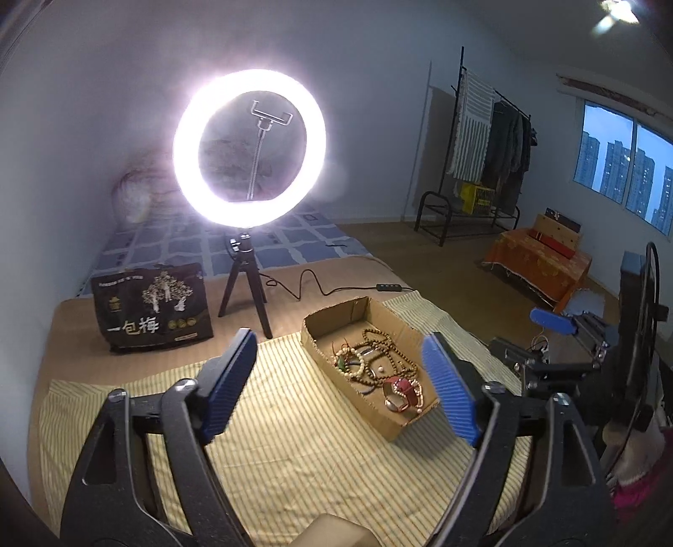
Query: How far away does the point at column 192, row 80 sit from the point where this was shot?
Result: 105.0 centimetres
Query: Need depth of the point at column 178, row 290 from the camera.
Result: 41.1 centimetres
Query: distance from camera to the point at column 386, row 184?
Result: 213.5 centimetres
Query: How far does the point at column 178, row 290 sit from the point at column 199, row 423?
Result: 42.6 centimetres
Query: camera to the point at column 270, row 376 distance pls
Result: 40.4 centimetres
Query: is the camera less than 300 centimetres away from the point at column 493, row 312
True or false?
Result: True
